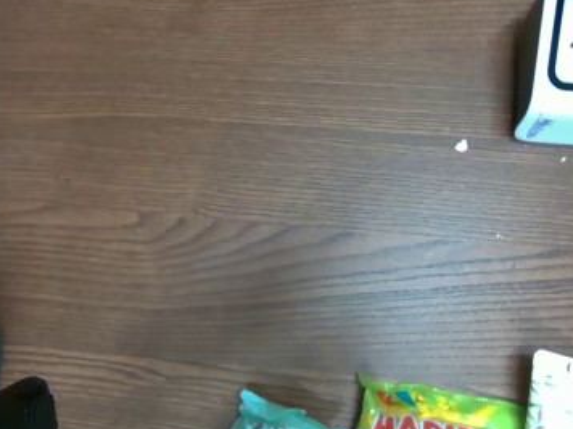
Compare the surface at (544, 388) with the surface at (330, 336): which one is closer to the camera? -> surface at (544, 388)
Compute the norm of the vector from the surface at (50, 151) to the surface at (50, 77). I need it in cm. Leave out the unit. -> 7.2
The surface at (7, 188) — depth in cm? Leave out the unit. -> 48.4
